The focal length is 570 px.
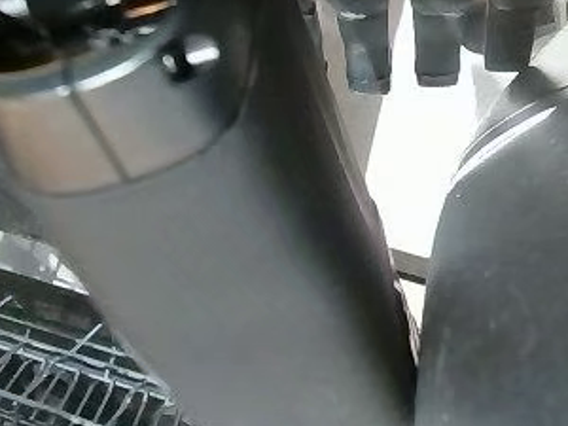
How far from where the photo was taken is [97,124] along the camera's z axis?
0.050m

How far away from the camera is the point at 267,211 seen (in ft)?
0.186

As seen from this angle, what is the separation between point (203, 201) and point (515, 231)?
0.138ft

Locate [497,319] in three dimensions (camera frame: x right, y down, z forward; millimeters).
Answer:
(25, 13, 64)

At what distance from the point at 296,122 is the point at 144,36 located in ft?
0.051

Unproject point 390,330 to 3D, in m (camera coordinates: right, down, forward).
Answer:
(0.014, 0.015, 0.074)

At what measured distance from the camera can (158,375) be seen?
0.234ft

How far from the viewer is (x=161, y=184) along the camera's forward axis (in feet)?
0.175

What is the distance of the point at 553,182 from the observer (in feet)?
0.244

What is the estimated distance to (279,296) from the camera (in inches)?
2.47

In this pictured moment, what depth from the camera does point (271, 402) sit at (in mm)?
73

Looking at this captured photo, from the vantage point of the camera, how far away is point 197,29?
0.156ft

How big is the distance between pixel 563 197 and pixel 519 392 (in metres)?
0.028

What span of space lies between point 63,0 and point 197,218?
2.2 cm

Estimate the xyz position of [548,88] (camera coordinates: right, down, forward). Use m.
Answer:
(0.056, -0.027, 0.114)

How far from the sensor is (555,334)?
0.187ft

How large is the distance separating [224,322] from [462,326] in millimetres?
28
